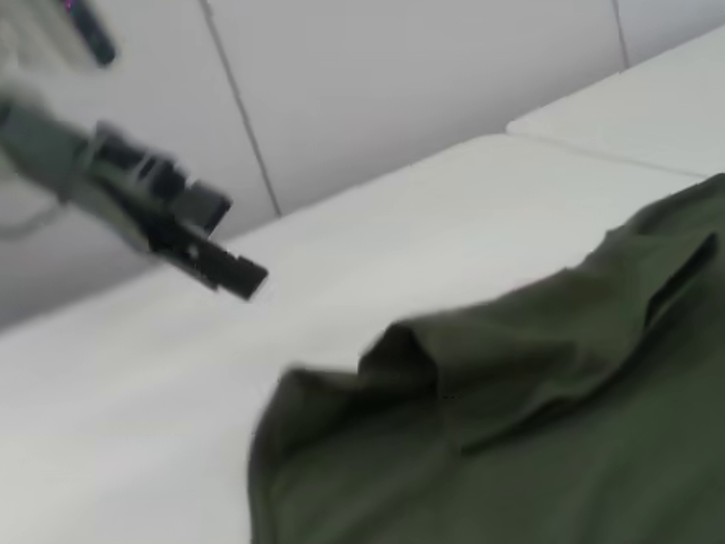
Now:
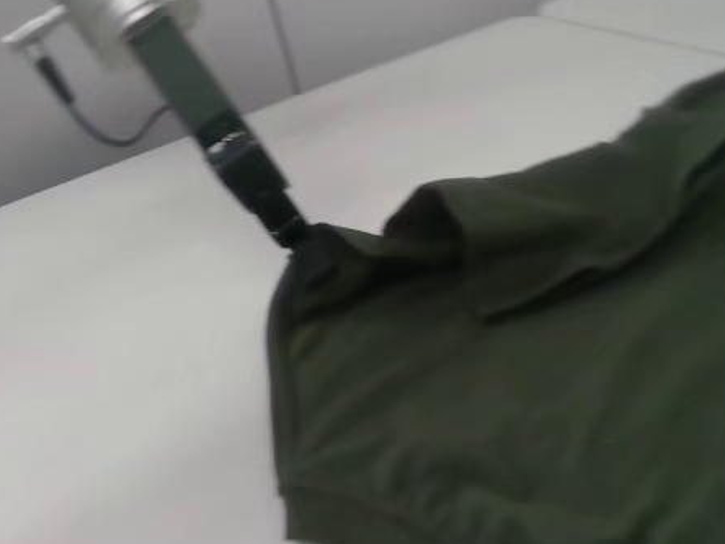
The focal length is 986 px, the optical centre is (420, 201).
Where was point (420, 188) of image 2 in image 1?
[393, 325]
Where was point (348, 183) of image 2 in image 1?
[327, 308]
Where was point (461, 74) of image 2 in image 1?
[435, 193]
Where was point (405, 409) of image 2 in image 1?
out of view
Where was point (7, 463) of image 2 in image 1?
out of view
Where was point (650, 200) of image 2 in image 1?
[616, 324]
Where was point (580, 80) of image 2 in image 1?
[549, 200]
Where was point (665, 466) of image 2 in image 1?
out of view
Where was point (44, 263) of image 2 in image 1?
[29, 398]
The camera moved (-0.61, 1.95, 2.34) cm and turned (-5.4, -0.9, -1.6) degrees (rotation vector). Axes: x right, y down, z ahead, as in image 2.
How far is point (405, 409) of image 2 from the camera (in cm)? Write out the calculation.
In image 1: out of view, so can't triangulate
Estimated depth ≈ 39.5 cm
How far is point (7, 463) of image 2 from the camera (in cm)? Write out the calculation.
In image 1: out of view, so can't triangulate
Estimated depth ≈ 43.8 cm
